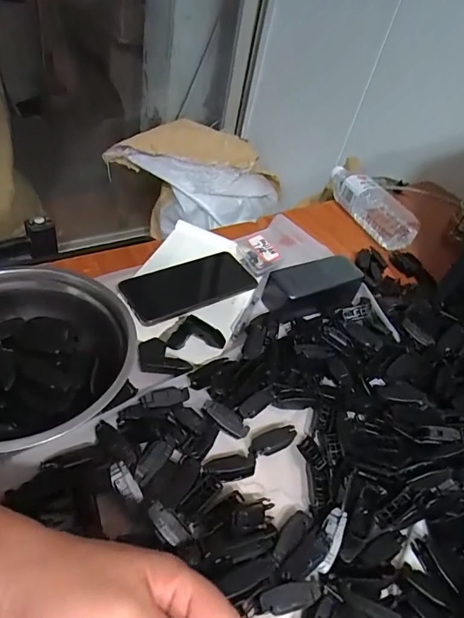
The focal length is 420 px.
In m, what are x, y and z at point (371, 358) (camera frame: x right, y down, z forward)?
(0.155, 0.055, 0.469)

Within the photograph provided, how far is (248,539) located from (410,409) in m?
0.205

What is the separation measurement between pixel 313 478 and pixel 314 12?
48.79 inches

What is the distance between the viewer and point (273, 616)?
12.45 inches

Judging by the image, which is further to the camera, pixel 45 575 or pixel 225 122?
pixel 225 122

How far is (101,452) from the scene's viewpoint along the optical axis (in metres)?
0.363

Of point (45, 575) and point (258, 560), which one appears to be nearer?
point (45, 575)

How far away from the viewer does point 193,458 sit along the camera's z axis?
1.232ft

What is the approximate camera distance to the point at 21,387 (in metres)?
0.386

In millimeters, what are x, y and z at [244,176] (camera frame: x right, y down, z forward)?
(34, -363, 1151)

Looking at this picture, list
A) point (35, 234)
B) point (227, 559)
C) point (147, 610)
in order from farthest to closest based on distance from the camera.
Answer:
point (35, 234) → point (227, 559) → point (147, 610)

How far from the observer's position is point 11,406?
1.241 ft

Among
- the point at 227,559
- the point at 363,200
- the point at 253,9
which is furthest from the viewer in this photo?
the point at 253,9

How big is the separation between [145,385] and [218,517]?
145 mm

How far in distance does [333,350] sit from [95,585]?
0.342 metres

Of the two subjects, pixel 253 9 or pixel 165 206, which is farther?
pixel 165 206

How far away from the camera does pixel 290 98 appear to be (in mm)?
1302

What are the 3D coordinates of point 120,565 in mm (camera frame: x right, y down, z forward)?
(-52, 120, 197)

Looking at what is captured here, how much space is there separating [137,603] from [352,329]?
355mm

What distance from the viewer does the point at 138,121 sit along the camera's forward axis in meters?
1.360

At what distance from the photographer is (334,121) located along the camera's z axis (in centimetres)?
143.8

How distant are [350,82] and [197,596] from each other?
1.564m

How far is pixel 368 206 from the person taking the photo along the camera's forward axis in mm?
709
